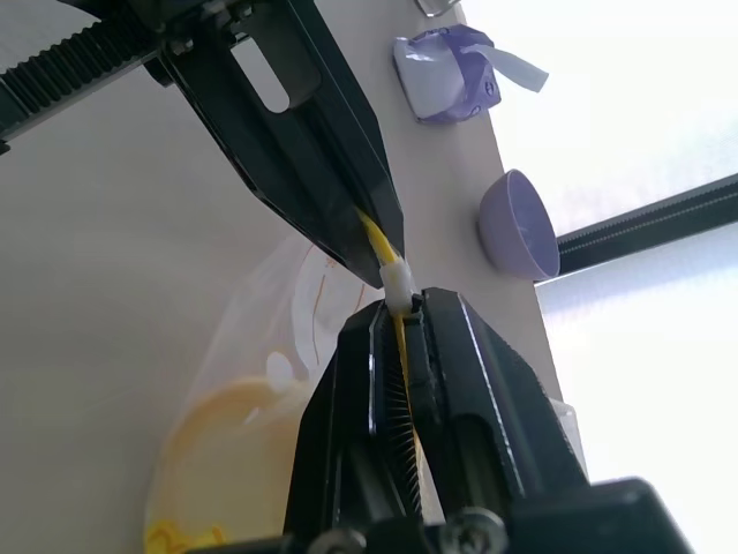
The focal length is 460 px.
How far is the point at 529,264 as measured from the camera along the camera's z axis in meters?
0.47

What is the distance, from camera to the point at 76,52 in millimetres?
92

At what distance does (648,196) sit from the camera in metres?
0.74

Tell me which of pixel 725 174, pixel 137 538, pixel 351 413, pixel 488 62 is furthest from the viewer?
pixel 725 174

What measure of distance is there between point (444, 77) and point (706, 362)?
59.6 cm

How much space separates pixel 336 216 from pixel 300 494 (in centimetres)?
6.6

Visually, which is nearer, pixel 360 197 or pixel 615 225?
pixel 360 197

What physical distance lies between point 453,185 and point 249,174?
43.9 centimetres

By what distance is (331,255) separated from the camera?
0.12m

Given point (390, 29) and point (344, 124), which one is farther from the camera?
point (390, 29)

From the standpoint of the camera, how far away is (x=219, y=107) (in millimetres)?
101

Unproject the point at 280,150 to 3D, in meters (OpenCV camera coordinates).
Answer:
(-0.019, -0.029, 0.105)

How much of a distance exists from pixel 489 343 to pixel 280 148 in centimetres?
6.4

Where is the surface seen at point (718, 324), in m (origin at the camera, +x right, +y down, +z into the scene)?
(0.539, 0.074, 0.679)

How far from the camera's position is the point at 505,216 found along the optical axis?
0.46 m

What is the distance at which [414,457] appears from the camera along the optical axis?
72 mm

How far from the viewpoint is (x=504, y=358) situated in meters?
0.07

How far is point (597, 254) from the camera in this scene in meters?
0.74

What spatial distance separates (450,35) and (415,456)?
0.49 metres

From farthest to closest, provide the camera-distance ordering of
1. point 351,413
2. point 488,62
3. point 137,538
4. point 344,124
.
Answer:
point 488,62 > point 137,538 > point 344,124 > point 351,413

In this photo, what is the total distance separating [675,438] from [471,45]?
65.1cm

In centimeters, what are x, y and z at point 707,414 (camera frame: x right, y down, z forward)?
(51.7, 20.8, 67.3)

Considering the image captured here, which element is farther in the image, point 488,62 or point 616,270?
point 616,270
